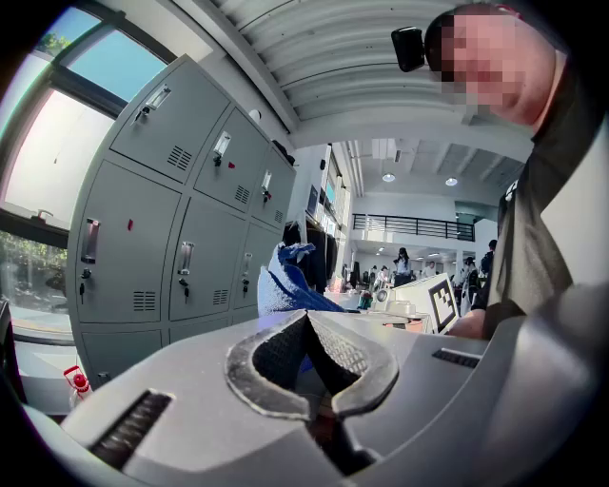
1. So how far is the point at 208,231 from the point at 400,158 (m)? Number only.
6.45
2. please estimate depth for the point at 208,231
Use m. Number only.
0.47
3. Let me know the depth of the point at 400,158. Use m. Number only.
4.45
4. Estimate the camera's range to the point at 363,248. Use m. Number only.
5.65
